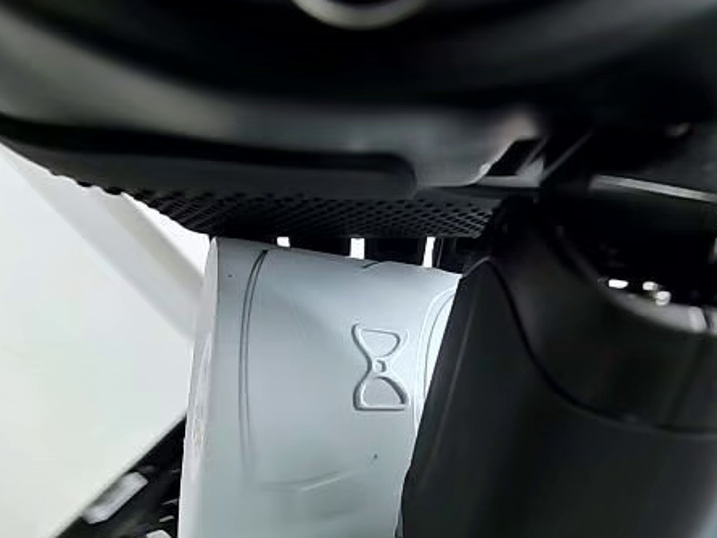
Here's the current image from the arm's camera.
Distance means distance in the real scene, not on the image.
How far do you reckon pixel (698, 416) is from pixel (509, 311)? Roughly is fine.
2 centimetres
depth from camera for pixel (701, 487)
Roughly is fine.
5 centimetres
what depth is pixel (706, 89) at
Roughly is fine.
5 centimetres
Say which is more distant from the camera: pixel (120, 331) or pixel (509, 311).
Pixel (120, 331)
